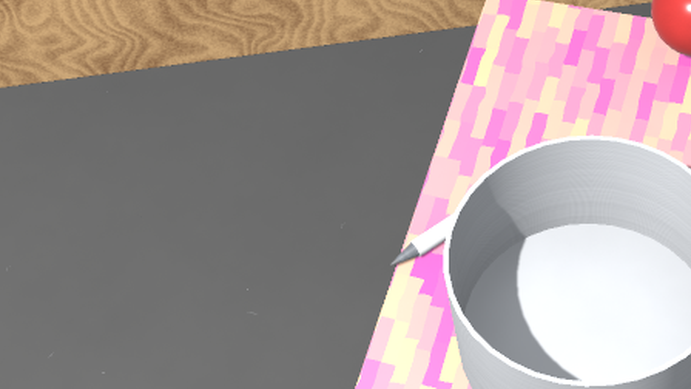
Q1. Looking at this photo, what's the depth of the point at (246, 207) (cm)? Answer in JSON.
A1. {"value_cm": 106.8}

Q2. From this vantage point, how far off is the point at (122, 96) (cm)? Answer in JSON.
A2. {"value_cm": 113.5}

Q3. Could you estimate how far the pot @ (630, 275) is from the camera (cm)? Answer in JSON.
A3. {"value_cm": 99.5}

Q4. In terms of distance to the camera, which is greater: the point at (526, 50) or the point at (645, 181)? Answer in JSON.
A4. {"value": "point at (526, 50)"}

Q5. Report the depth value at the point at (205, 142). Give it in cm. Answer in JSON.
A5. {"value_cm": 110.2}

